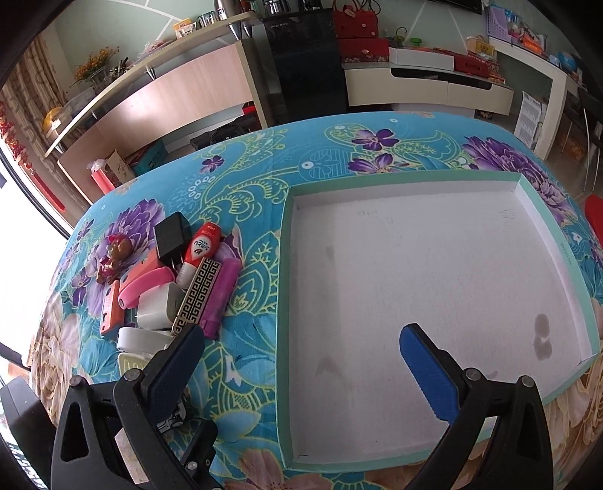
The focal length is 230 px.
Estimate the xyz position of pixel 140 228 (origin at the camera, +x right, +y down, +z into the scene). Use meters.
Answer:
(-0.246, -0.047, 0.290)

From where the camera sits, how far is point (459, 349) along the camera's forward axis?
0.131m

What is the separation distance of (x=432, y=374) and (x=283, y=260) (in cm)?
13.1

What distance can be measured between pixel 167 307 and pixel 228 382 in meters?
0.086

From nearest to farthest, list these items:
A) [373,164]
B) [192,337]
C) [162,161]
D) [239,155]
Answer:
1. [192,337]
2. [373,164]
3. [239,155]
4. [162,161]

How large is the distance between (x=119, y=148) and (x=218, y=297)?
5.786 feet

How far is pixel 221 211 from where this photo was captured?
267 millimetres

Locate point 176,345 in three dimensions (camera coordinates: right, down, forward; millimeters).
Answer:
(-53, 36, 83)

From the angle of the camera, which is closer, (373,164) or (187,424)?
(187,424)

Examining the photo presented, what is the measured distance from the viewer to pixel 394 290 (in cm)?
16.9

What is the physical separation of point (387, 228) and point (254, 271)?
0.131 m

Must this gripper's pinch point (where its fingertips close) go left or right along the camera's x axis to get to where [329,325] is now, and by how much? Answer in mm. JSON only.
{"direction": "right", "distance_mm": 21}

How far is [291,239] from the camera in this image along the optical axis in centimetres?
21.2

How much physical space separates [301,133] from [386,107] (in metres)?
1.254

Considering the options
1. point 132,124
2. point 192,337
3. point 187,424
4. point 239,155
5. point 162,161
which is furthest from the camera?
point 162,161

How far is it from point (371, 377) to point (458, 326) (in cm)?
7.7

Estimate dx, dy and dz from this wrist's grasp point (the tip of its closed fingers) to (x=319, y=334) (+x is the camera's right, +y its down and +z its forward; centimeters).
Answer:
(1.3, 1.9, 3.5)

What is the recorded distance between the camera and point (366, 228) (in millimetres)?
207

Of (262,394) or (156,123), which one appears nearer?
(262,394)

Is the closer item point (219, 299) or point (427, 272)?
point (427, 272)

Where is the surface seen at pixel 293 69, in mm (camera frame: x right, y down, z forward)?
(-33, -929, 847)

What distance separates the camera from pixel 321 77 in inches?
35.02

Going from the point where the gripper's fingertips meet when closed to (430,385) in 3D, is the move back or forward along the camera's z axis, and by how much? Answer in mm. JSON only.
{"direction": "back", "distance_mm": 57}

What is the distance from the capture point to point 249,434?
0.427 ft

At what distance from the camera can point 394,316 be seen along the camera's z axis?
158 millimetres

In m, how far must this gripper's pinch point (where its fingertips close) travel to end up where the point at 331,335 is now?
0.043

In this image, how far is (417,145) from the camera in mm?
260
